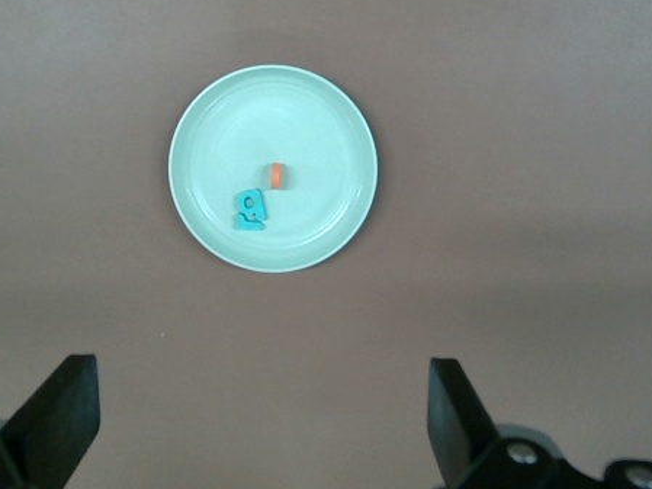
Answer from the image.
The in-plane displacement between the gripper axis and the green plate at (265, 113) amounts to 2.5 cm to the left and 6.6 cm up.
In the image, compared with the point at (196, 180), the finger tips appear lower.
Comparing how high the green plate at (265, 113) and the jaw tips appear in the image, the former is higher.
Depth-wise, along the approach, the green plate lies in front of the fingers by 39.2 cm.
